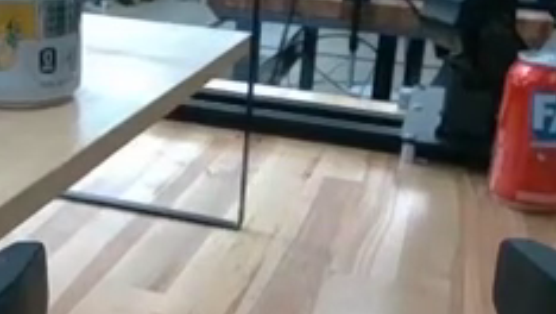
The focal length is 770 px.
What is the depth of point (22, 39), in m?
0.332
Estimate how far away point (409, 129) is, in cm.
73.9
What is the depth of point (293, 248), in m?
0.551
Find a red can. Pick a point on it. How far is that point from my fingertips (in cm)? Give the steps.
Where the fingertips would meet: at (281, 278), depth ≈ 11.0 cm
Red can: at (545, 103), depth ≈ 61.2 cm
Ahead = object depth - fingertip depth = 61.2 - 11.0 = 50.2 cm
Right of the fingertips ≈ 25.7 cm
Down from the fingertips ≈ -5.1 cm
Total distance = sqrt(ahead^2 + right^2 + down^2) = sqrt(50.2^2 + 25.7^2 + (-5.1)^2) = 56.6 cm
